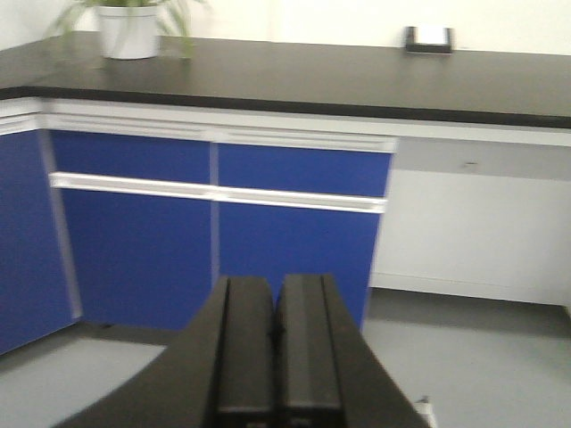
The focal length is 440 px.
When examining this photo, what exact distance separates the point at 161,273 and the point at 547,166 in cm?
113.0

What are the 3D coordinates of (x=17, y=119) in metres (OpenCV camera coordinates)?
(-0.539, -0.163, 0.933)

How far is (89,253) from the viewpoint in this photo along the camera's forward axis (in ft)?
3.704

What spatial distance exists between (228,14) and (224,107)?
2.305 feet

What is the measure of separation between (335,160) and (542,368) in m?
0.930

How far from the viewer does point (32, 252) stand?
106.6cm

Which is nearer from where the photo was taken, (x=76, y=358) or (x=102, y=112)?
(x=102, y=112)

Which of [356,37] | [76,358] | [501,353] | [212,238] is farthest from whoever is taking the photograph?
[356,37]

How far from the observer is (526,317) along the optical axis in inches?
58.43

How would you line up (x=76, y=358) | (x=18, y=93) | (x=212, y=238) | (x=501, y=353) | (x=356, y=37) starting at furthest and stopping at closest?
(x=356, y=37) > (x=501, y=353) > (x=76, y=358) > (x=212, y=238) > (x=18, y=93)

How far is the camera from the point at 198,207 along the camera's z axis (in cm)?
103.9

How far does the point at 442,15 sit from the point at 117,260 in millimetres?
1233

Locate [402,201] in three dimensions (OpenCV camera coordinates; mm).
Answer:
(402, 15, 1388)

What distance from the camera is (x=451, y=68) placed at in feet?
3.913

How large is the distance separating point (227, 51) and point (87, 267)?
28.63 inches

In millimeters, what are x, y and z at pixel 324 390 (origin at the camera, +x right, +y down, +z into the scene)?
(8, 33, 74)

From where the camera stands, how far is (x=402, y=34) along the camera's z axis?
1456 mm

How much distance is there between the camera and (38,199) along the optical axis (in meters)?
1.025

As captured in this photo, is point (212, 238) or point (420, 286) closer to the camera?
point (212, 238)

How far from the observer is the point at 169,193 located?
1.029m

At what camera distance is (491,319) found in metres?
1.469

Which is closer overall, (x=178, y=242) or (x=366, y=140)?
(x=366, y=140)

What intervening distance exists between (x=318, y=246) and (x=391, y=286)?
2.017 ft
